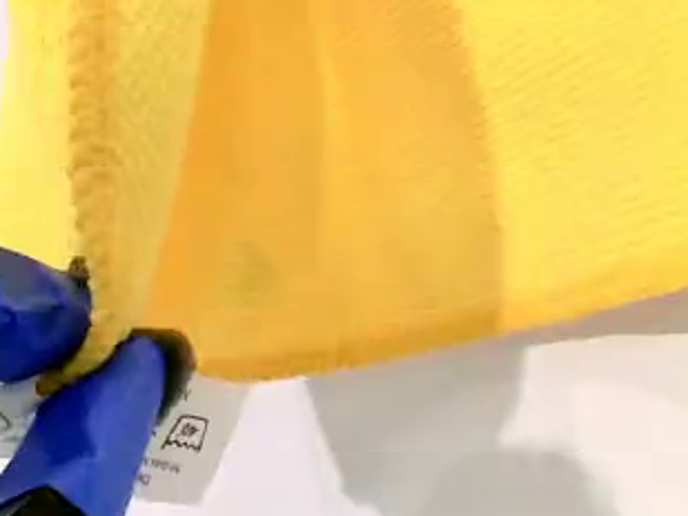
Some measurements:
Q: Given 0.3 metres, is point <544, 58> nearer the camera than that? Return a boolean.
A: true
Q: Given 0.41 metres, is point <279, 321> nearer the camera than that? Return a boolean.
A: true
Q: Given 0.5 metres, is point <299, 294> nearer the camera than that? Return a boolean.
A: true
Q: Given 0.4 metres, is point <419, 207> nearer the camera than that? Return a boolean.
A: true
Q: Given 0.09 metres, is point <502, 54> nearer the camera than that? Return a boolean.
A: false
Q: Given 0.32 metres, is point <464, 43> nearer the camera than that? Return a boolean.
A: true
